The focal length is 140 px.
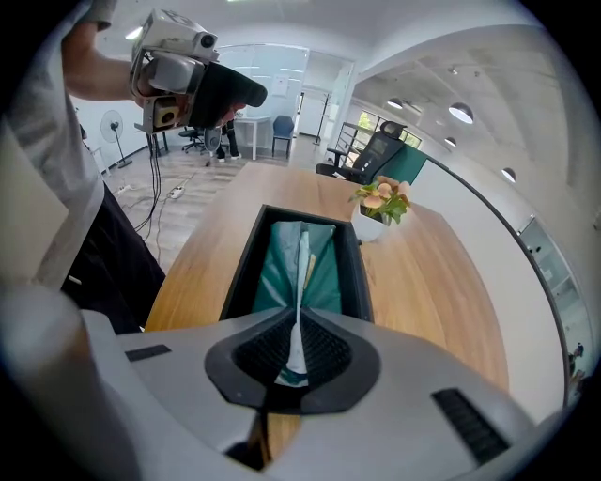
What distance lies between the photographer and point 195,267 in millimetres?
200

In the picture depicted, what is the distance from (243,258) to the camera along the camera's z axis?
0.436ft

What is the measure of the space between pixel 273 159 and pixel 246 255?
9.929ft

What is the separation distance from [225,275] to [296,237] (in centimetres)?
14.1

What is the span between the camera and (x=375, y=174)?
1.23 meters

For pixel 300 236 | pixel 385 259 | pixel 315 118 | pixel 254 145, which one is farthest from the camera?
pixel 315 118

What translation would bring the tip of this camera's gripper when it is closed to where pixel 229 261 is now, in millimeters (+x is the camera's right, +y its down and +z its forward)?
(-113, -12, 115)

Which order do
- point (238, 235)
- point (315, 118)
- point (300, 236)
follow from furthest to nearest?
1. point (315, 118)
2. point (238, 235)
3. point (300, 236)

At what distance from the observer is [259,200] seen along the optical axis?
1.123 feet

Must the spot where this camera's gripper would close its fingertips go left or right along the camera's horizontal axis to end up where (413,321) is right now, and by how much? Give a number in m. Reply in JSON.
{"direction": "right", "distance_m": 0.222}

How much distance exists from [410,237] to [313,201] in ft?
1.07

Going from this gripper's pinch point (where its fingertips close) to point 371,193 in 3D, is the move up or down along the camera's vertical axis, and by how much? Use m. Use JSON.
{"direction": "up", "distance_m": 0.137}

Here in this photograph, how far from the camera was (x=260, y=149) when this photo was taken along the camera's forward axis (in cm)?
294.7

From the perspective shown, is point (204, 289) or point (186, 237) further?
point (186, 237)

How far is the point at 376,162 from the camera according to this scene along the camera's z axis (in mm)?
1213

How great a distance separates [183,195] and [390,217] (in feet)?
6.88

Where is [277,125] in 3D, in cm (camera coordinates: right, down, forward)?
(-50.6, -240.1, 254.0)

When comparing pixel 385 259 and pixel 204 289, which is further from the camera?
pixel 385 259

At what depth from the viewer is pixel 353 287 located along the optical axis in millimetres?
139

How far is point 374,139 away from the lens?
127.7cm

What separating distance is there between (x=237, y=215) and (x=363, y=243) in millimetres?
294

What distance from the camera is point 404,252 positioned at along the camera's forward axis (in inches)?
12.77

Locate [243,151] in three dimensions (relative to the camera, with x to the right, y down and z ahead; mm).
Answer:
(-1271, -1899, 2722)

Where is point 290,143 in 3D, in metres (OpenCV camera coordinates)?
(-0.232, -2.078, 2.774)

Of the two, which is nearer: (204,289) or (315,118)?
(204,289)

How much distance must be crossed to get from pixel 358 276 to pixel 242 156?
10.452 ft

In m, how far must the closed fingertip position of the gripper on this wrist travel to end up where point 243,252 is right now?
0.07
